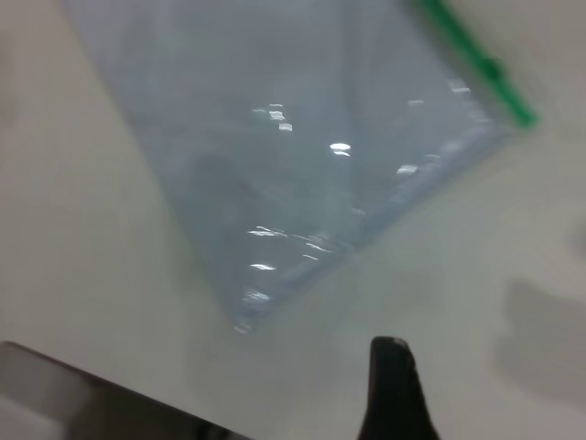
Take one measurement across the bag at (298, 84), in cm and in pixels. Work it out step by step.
Actual span: about 21.7 cm
Endpoints: (151, 166), (414, 22)
Apparent span = sqrt((414 - 151)^2 + (166 - 22)^2) = 300 px
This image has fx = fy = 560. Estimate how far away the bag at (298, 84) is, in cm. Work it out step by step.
Depth = focal length * actual span / apparent span = 560 * 21.7 / 300 = 40.5 cm
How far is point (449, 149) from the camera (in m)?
0.338
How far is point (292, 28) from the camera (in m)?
0.385
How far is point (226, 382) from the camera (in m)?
0.399
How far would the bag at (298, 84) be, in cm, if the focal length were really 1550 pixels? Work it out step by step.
Depth = focal length * actual span / apparent span = 1550 * 21.7 / 300 = 112.1 cm
